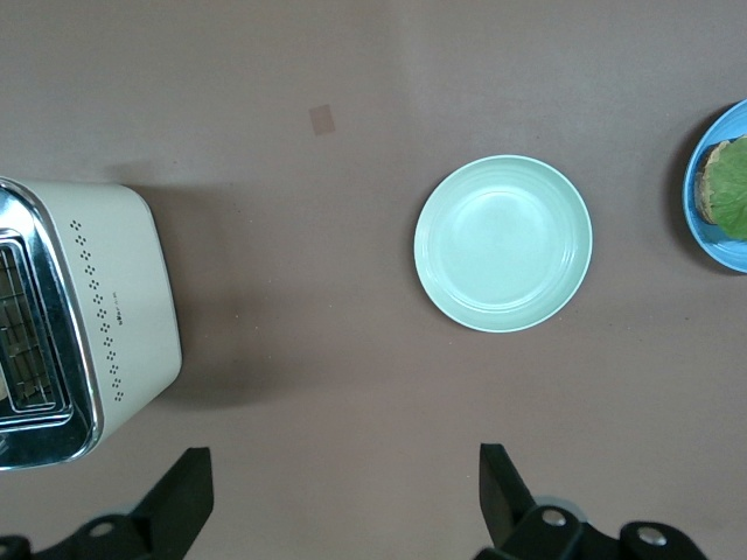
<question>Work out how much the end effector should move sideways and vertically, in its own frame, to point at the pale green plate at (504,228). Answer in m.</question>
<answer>0.156 m right, 0.096 m up</answer>
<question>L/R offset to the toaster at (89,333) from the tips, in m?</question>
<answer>0.235 m left</answer>
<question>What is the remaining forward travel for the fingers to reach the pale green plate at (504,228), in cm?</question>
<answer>approx. 36.5 cm</answer>
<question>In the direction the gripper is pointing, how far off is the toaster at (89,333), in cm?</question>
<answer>approx. 21.8 cm</answer>
